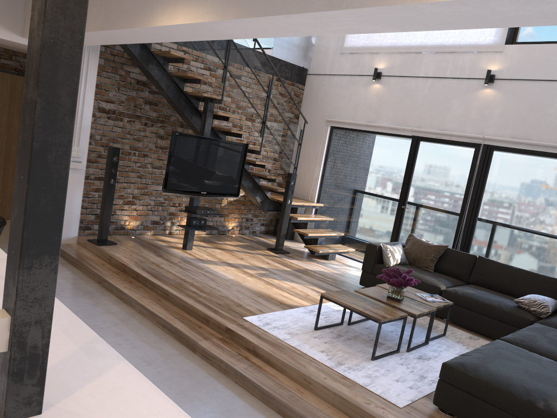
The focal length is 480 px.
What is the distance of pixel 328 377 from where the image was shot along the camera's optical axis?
3.46 meters

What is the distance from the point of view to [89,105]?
5887mm

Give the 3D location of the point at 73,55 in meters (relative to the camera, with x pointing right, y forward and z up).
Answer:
(-0.51, 1.20, 0.40)

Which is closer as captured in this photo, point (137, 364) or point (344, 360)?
point (137, 364)

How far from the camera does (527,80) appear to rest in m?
5.88

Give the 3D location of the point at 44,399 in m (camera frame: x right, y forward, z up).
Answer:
(-0.69, 1.43, -0.54)

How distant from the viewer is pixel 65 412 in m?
1.39

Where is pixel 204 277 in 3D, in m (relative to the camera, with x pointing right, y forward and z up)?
(-0.82, 5.35, -0.67)

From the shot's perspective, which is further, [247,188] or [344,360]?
[247,188]

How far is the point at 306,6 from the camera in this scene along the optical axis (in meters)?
2.37

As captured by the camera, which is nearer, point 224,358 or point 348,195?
point 224,358

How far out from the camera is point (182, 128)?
6872 mm

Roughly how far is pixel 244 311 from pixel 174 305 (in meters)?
0.68

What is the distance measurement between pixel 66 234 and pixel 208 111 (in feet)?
7.74

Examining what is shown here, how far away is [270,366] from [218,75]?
3.71 meters

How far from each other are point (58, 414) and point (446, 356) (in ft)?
12.0

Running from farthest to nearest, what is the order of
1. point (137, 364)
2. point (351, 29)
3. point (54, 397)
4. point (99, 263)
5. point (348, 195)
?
point (348, 195), point (99, 263), point (137, 364), point (351, 29), point (54, 397)

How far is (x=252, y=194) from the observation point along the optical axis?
7.37 meters

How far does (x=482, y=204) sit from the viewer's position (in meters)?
6.32

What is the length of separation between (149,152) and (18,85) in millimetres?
2191

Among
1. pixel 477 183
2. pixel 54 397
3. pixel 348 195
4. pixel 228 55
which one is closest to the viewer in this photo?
pixel 54 397

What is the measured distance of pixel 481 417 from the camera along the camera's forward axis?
304 cm

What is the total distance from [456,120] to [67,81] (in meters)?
6.12
